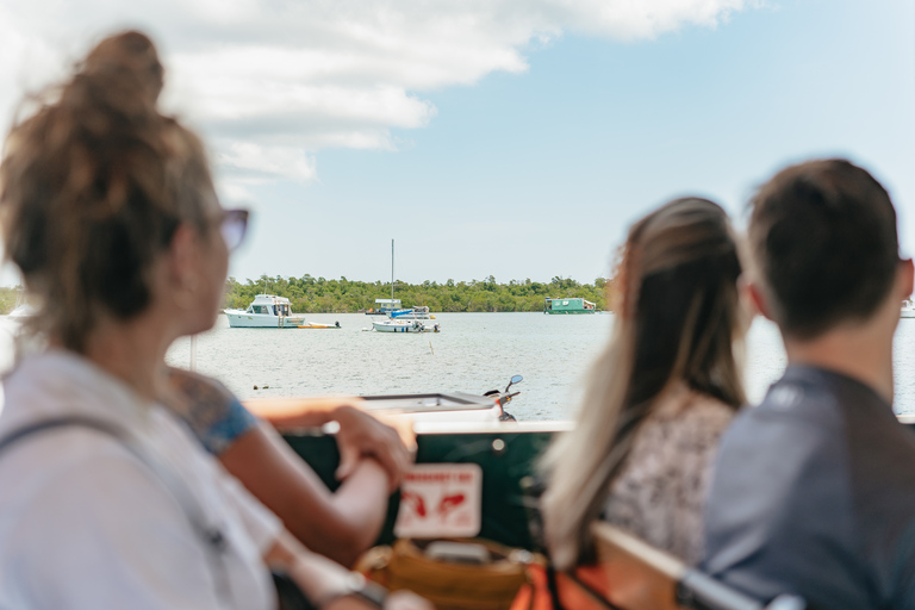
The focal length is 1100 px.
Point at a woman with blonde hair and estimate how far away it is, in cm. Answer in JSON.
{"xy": [653, 391], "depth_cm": 197.0}
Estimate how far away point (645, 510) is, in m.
1.953
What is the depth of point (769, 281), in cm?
194.2
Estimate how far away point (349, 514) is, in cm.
197.2
